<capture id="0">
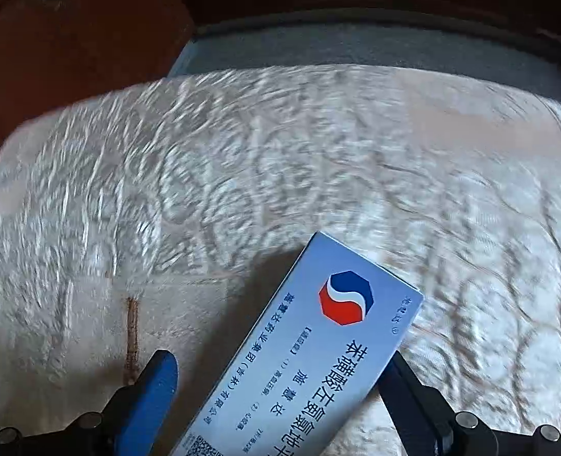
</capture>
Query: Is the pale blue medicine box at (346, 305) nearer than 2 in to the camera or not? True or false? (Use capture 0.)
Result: false
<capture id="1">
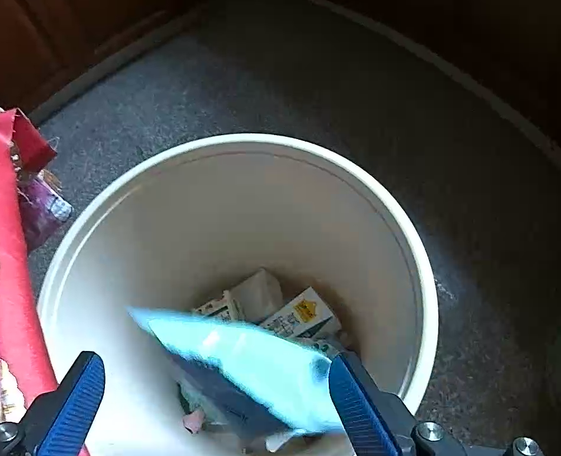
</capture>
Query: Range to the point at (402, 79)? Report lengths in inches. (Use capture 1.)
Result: The camera is 37.7 in from the point at (402, 79).
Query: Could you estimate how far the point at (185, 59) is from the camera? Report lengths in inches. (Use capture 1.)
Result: Maybe 45.4 in.
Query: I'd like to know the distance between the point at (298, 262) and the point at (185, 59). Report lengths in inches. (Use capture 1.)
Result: Around 41.1 in.
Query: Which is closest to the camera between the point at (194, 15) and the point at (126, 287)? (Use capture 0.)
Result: The point at (126, 287) is closer to the camera.
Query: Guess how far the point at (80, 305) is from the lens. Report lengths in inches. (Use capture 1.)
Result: Approximately 9.6 in.
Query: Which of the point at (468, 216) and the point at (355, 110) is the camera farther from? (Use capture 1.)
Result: My answer is the point at (355, 110).
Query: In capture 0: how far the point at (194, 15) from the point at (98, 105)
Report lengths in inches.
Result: roughly 41.0 in
